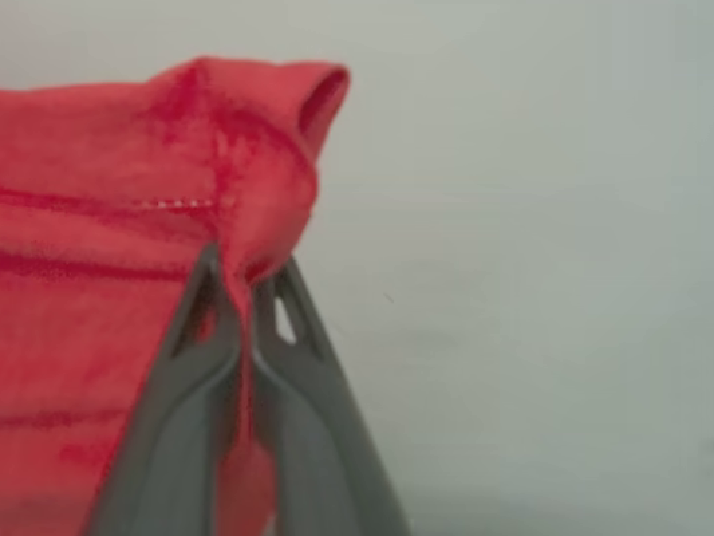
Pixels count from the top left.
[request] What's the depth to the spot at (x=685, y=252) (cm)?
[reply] 34.2 centimetres
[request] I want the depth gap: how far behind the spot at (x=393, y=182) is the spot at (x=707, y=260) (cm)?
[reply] 5.2 centimetres
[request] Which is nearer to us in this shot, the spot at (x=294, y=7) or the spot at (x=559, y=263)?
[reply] The spot at (x=294, y=7)
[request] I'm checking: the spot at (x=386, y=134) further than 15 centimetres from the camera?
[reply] Yes
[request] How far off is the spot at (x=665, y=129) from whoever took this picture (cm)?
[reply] 29.6 centimetres
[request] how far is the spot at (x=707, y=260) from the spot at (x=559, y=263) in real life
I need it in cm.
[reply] 7.2 centimetres
